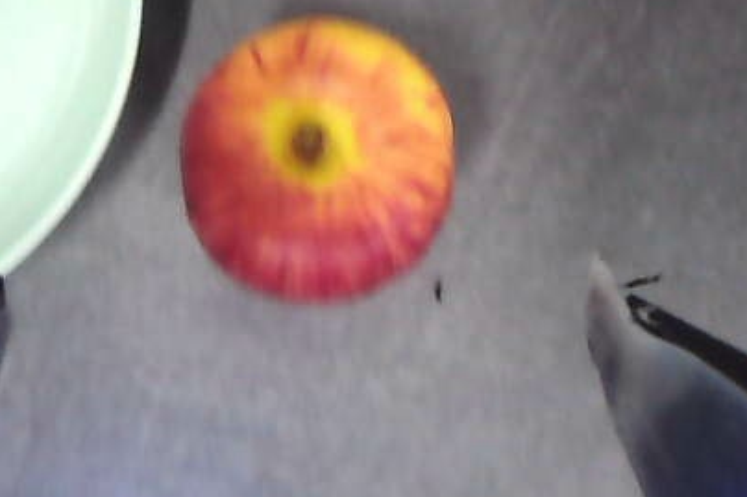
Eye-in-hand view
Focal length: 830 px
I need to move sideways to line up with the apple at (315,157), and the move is 0.2 cm right.
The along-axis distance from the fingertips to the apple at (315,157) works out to 6.5 cm.
